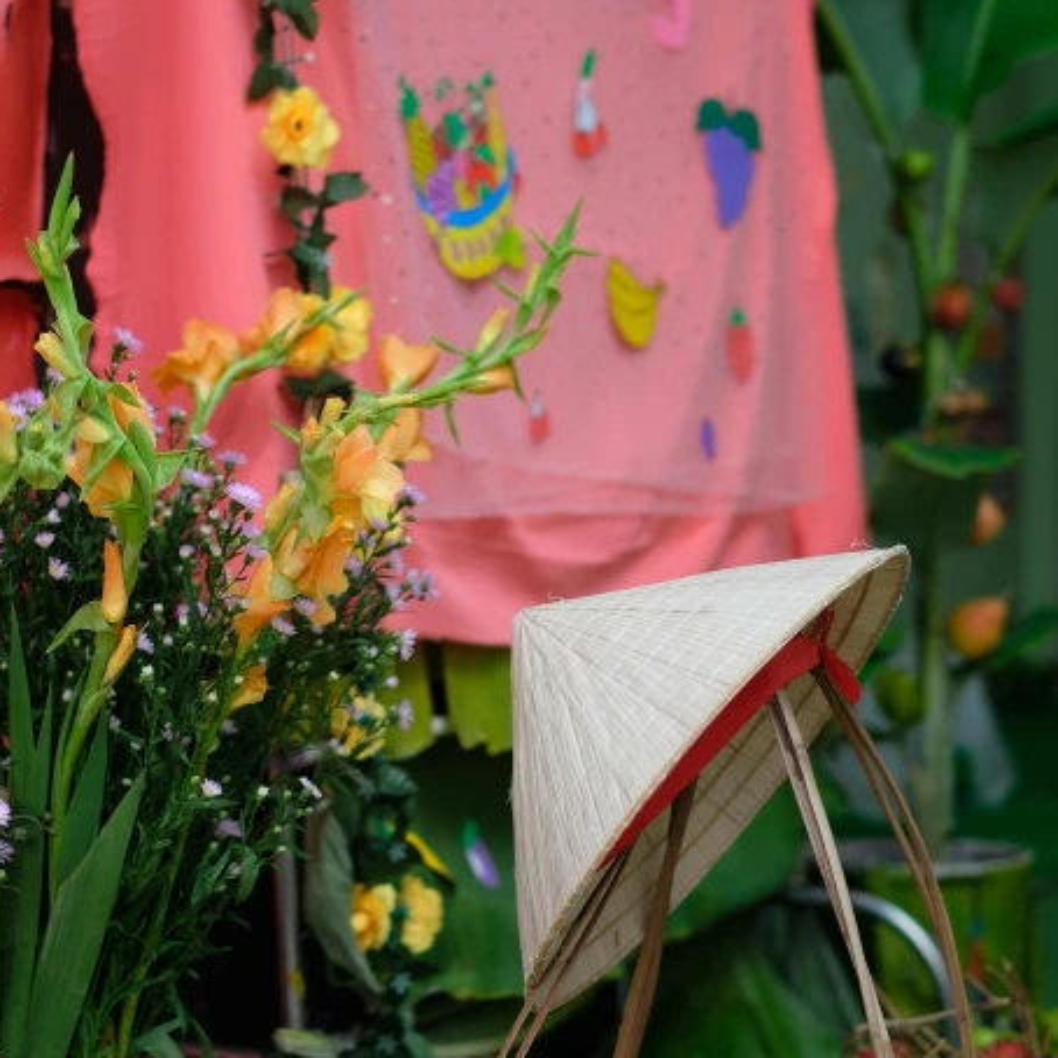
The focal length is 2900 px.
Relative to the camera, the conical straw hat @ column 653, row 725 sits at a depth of 2.24 m.
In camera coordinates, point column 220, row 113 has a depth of 3.01 m.
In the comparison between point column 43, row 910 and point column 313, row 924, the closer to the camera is point column 43, row 910.
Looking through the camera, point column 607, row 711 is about 2.28 m away.
